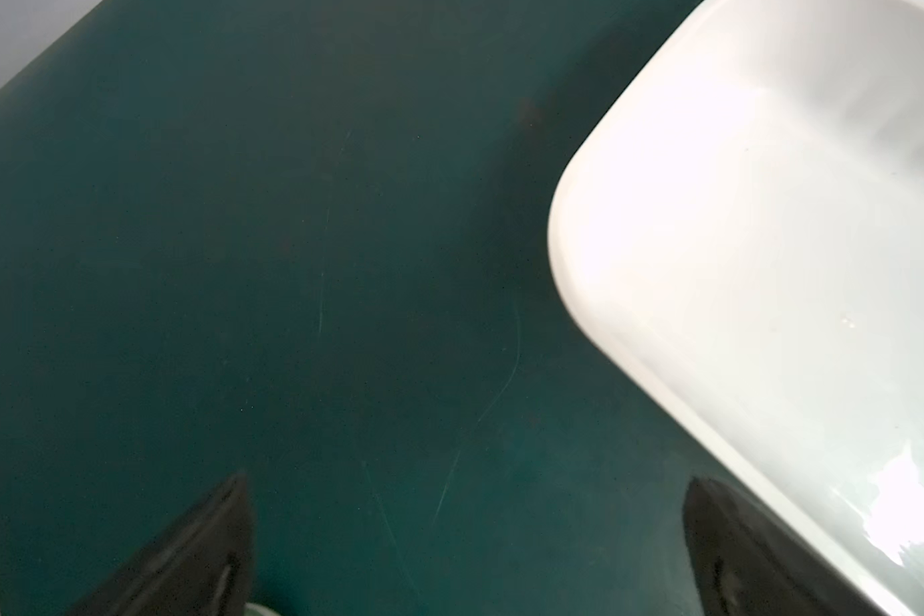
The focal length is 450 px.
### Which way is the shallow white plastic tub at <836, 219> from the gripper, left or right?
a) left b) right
b

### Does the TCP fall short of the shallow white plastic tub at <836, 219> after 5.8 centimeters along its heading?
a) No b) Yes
b

